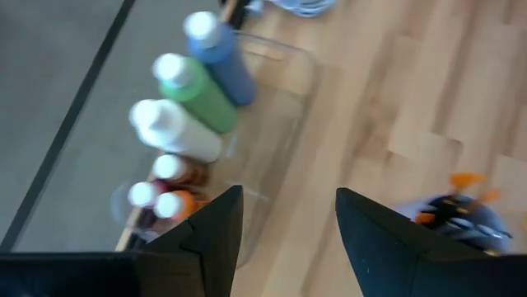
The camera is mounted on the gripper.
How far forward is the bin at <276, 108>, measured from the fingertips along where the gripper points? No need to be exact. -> 30 centimeters
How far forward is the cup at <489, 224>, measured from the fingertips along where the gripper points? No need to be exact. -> 9 centimeters
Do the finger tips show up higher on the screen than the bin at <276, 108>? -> no
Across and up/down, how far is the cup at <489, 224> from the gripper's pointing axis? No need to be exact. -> right: 18 centimeters, then down: 8 centimeters
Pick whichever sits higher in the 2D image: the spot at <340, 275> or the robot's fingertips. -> the robot's fingertips
